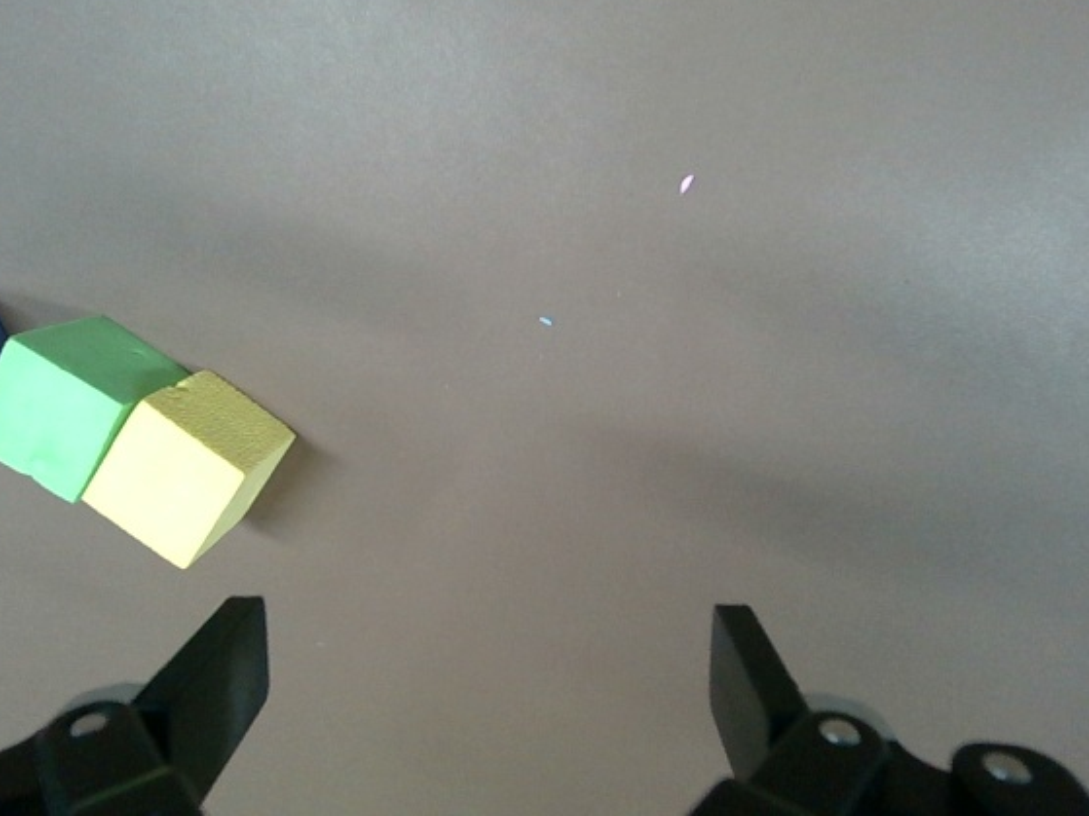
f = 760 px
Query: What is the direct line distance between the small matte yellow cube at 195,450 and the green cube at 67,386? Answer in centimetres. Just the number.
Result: 6.6
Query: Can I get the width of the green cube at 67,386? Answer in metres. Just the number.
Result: 0.062
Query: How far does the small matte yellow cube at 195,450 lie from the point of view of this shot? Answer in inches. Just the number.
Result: 13.5
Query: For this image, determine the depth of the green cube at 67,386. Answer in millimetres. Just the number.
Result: 341
